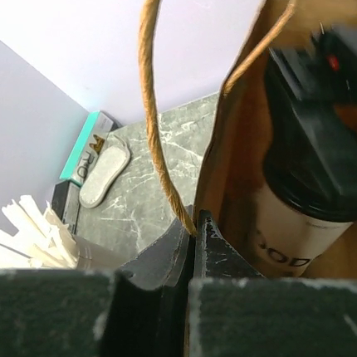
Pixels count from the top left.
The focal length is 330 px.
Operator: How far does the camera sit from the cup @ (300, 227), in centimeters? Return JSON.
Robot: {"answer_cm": 23.4}
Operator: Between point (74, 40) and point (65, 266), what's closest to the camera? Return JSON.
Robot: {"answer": "point (65, 266)"}
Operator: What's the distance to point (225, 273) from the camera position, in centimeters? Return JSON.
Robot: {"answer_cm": 7.7}
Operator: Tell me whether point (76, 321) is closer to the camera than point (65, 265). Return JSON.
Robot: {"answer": true}
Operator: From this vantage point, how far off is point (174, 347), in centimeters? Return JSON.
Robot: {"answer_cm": 6.7}
